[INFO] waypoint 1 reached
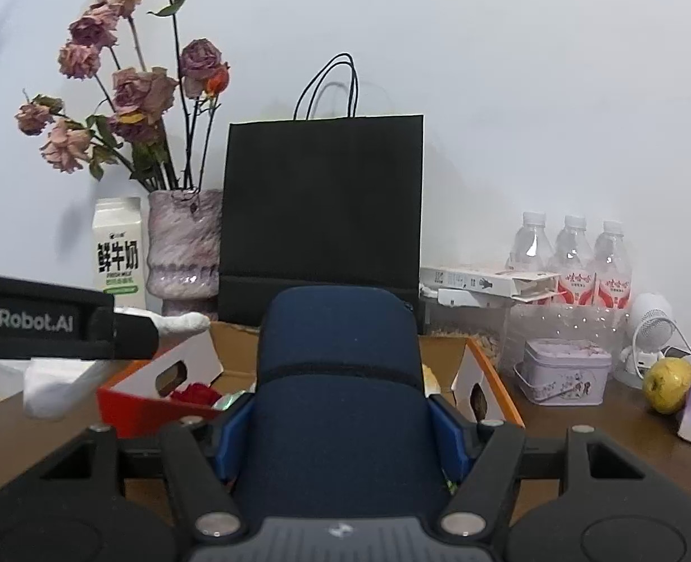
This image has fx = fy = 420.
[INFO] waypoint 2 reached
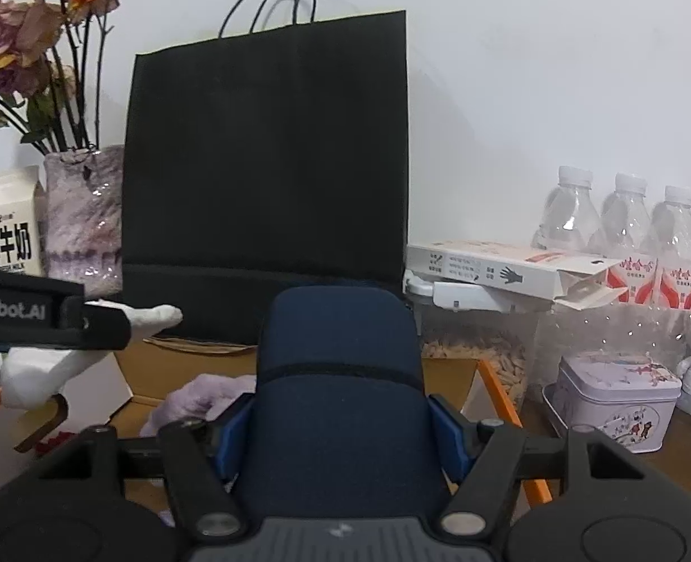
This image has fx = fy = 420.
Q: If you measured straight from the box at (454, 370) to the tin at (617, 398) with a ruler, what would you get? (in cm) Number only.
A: 13.4
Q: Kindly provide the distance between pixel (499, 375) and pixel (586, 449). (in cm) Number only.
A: 24.4
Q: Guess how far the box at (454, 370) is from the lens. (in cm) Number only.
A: 29.8
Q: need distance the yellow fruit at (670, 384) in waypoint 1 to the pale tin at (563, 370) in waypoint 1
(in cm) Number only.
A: 14.0
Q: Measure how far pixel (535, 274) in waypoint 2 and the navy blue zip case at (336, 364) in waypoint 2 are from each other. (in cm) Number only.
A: 17.9
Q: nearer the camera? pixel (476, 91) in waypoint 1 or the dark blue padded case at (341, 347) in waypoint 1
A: dark blue padded case at (341, 347) in waypoint 1
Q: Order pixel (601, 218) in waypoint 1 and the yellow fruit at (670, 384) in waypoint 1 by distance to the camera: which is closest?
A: yellow fruit at (670, 384) in waypoint 1
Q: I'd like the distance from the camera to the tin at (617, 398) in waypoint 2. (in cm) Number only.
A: 26.1
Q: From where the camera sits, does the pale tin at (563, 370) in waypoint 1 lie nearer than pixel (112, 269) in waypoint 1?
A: yes
